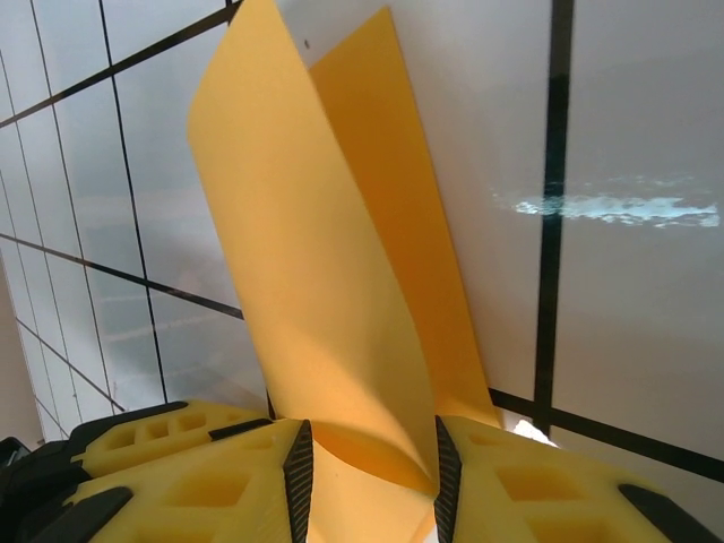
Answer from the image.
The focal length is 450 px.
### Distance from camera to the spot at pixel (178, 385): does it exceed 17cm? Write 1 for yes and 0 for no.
1

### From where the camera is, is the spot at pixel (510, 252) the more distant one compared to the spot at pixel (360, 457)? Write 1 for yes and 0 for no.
0

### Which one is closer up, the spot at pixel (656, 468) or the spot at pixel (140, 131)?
spot at pixel (656, 468)

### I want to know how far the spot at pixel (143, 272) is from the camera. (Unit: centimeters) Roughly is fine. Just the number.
23

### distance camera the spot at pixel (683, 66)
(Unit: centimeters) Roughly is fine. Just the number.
7

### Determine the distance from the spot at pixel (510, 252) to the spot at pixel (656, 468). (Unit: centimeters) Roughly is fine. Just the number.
5

